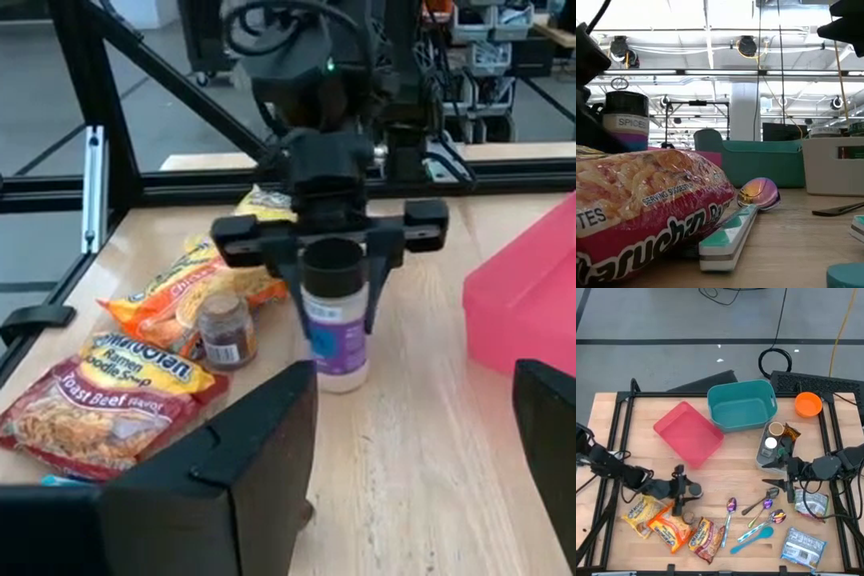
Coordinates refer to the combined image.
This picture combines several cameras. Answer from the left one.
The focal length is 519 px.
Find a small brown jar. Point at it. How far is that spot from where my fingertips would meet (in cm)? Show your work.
Where the fingertips would meet: at (414, 376), depth ≈ 10.9 cm
Small brown jar: at (226, 327), depth ≈ 39.5 cm
Forward = object depth − fingertip depth = 39.5 − 10.9 = 28.6 cm
Right of the fingertips ≈ -11.6 cm
Down from the fingertips ≈ 1.0 cm
Straight-line distance = √(forward² + right² + down²) = √(28.6² + (-11.6)² + 1.0²) = 30.9 cm
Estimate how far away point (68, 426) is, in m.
0.326
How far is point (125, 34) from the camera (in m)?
0.548
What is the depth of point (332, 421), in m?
0.375
